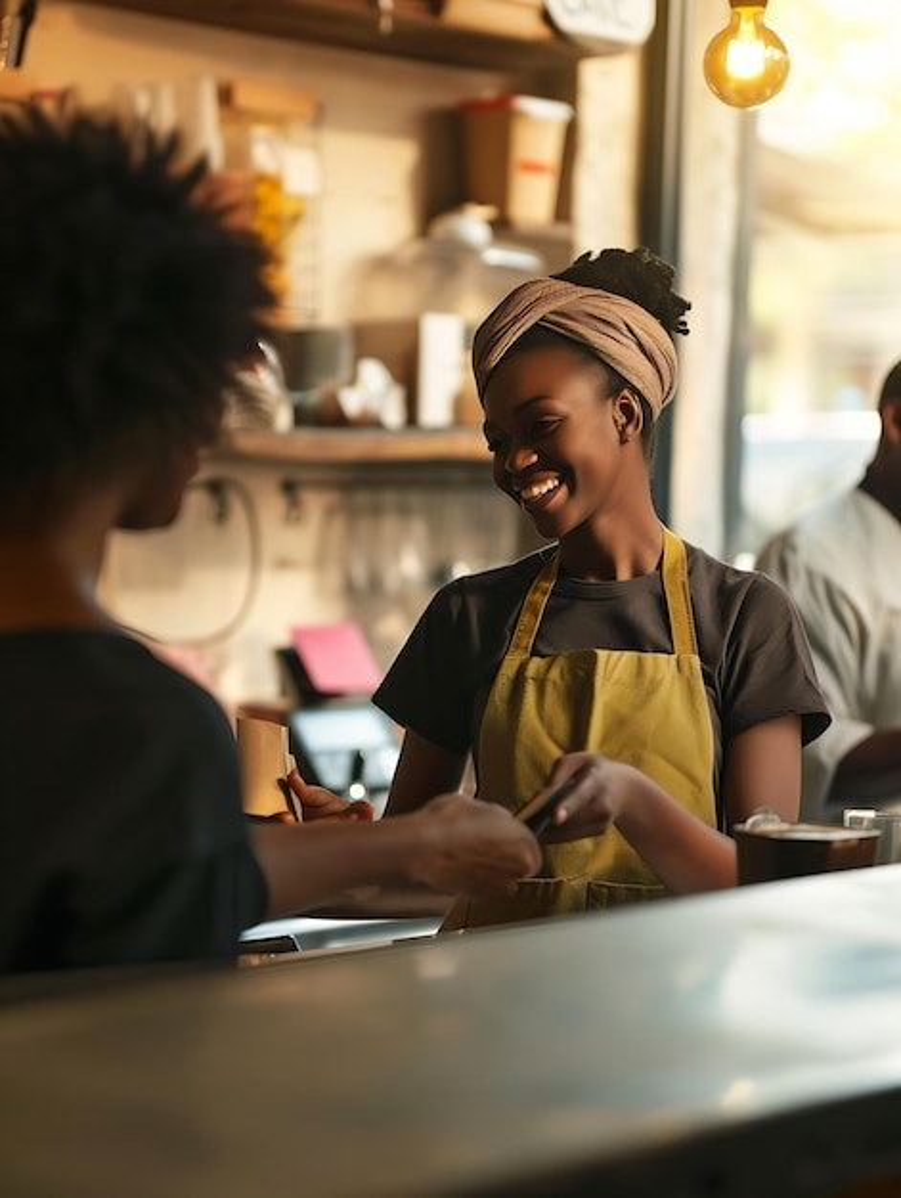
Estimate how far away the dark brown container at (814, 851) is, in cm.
135.9
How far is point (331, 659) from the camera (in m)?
3.464
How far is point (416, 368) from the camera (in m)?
3.811
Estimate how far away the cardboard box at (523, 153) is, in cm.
388.7
